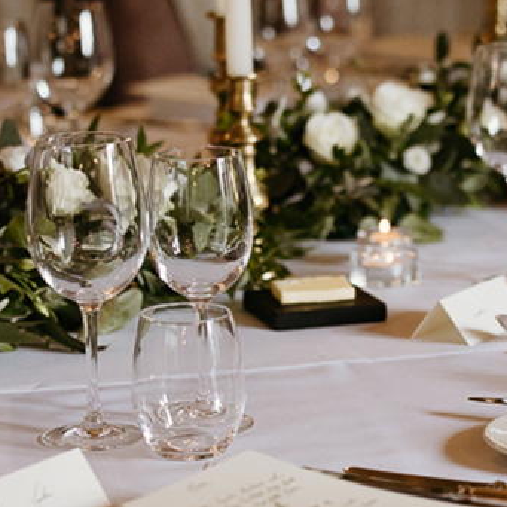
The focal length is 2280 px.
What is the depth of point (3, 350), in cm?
177.8
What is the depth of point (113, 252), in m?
1.538
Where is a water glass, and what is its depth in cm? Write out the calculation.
Location: (188, 379)
Edge pixels: (183, 304), (192, 460)
Size in pixels = √((192 − 183)² + (460 − 304)²) = 156 px
Physical size ≈ 10.3 cm
Distance from the camera = focal length × physical size / size in pixels = 2280 × 10.3 / 156 = 150.5 cm
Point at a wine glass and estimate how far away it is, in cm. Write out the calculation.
Location: (86, 249)
Edge pixels: (81, 133), (92, 448)
Size in pixels = √((92 − 81)² + (448 − 133)²) = 315 px
Physical size ≈ 21.1 cm
Distance from the camera = focal length × physical size / size in pixels = 2280 × 21.1 / 315 = 152.7 cm
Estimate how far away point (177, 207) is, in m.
1.585
